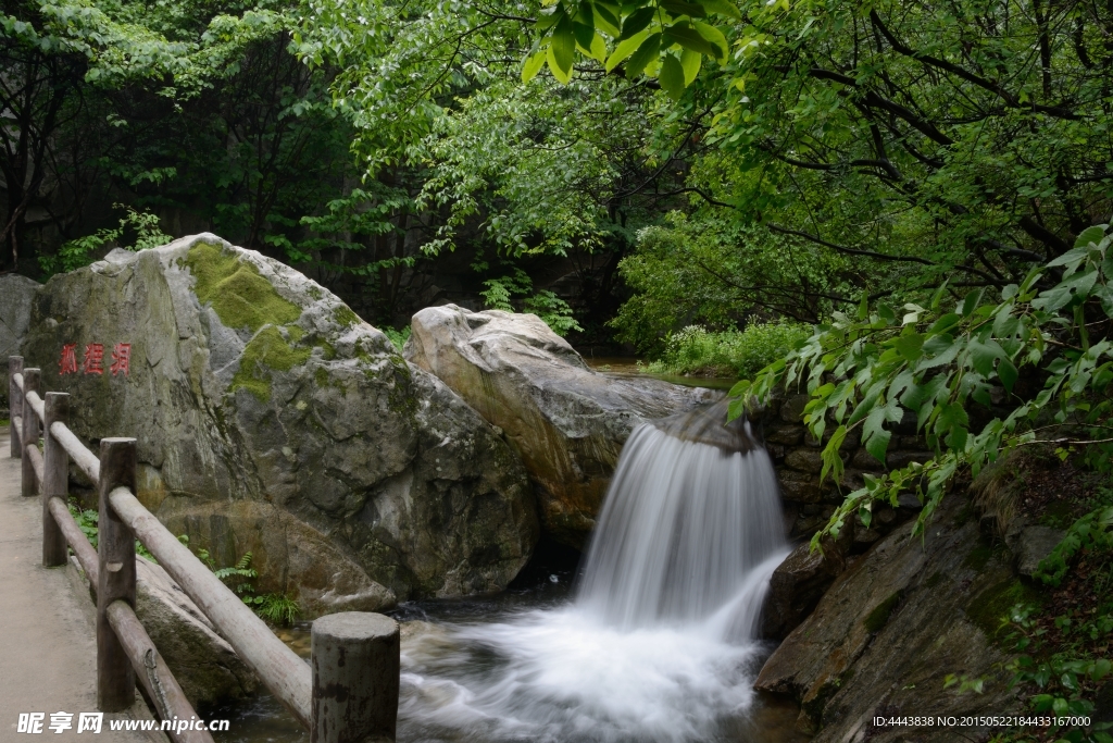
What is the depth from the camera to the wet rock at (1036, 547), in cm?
376.4
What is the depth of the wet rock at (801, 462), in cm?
663.7
